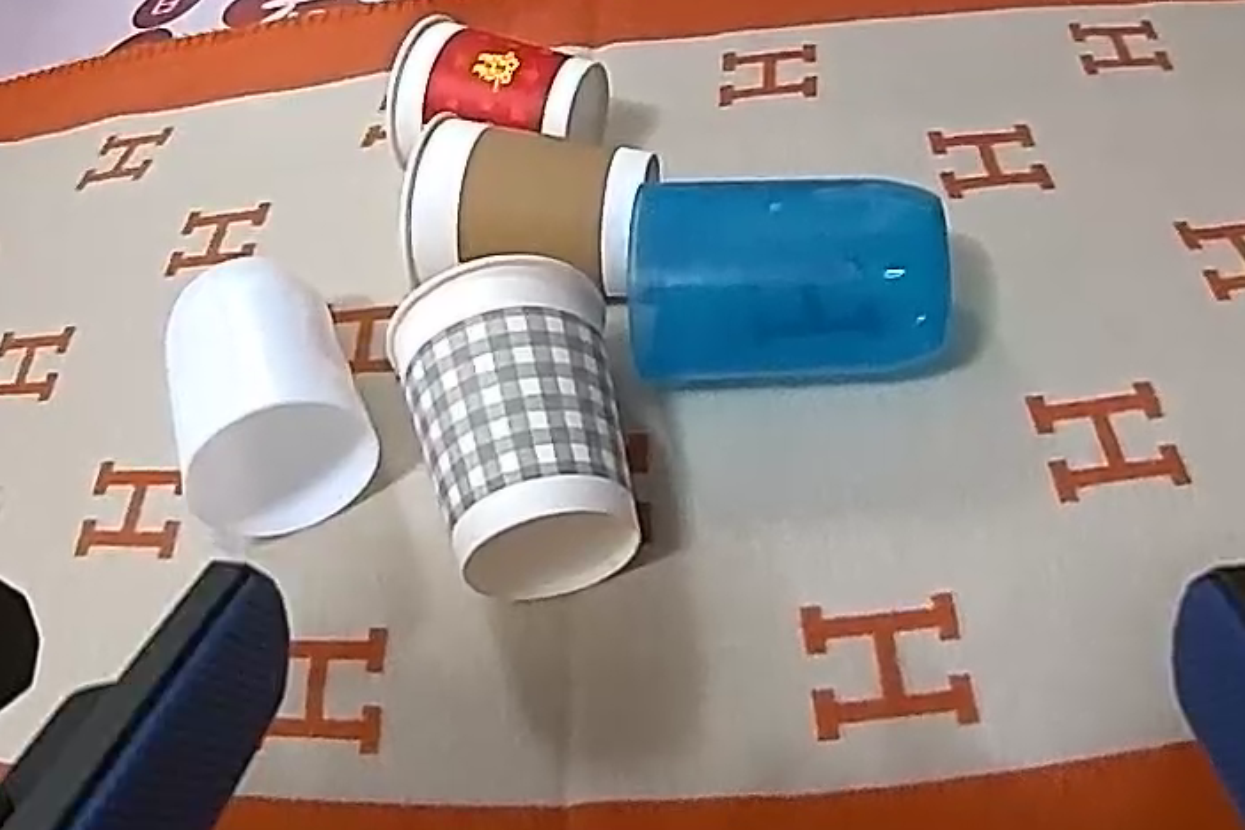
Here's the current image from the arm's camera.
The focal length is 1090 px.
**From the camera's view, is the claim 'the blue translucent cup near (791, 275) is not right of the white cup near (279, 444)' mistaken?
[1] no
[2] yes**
[2] yes

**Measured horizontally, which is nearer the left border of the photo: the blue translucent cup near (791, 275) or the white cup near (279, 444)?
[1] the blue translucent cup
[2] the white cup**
[2] the white cup

